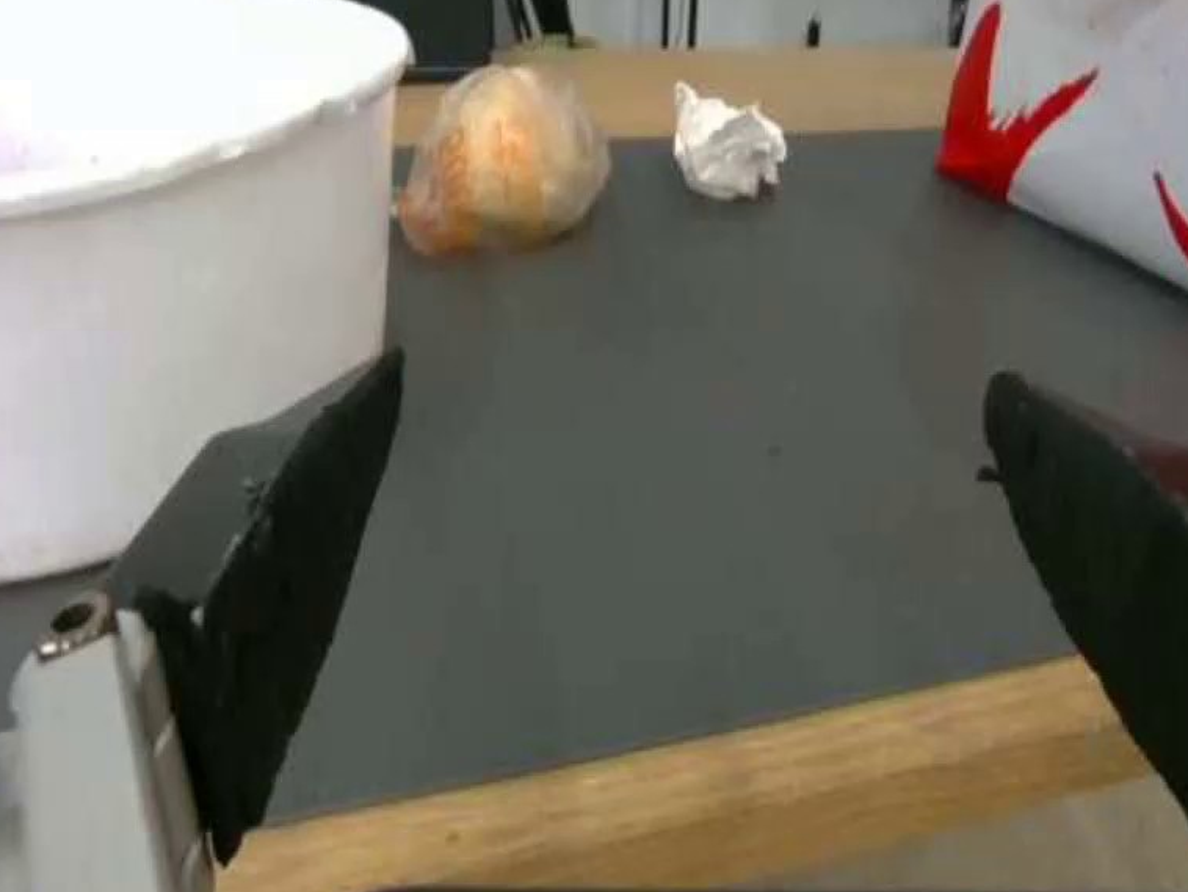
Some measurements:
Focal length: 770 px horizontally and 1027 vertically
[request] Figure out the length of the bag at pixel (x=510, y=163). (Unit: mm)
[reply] 100 mm
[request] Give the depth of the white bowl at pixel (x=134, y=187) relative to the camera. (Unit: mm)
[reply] 173 mm
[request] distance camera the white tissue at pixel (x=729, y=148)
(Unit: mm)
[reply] 415 mm
